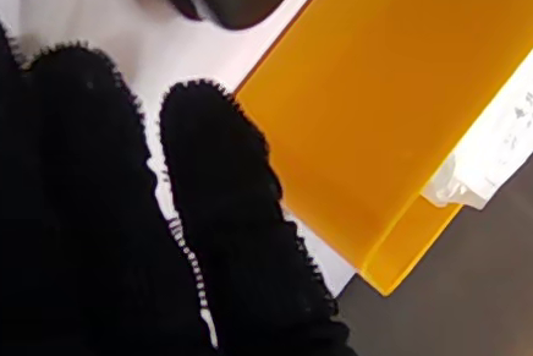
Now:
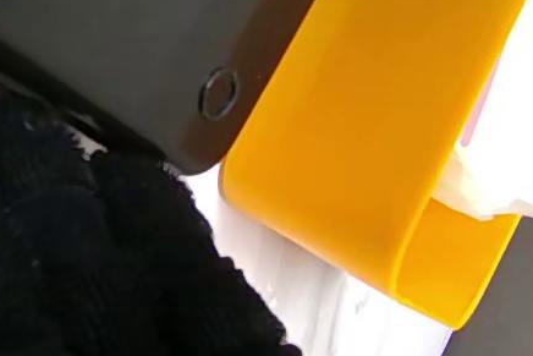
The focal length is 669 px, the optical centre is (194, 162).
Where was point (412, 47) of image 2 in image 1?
[435, 41]
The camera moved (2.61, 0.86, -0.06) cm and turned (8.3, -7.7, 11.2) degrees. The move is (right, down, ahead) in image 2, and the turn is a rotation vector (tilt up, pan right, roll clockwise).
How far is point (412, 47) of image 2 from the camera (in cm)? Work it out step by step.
Same point in image 1: (435, 41)
Lens distortion: small
Without the rotation = (435, 41) rotated by (-8.3, 7.7, -11.2) degrees = (515, 80)
Disparity in x = 515 - 412 = 103 px
Pixels from centre = 515 - 194 = 321 px
Depth = (focal length * move right - pixels from centre * move ahead) / disparity = (669 * 2.61 - 321 * (-0.06)) / 103 = (1746.09 - (-19.26)) / 103 = 1765.35 / 103 = 17.1 cm
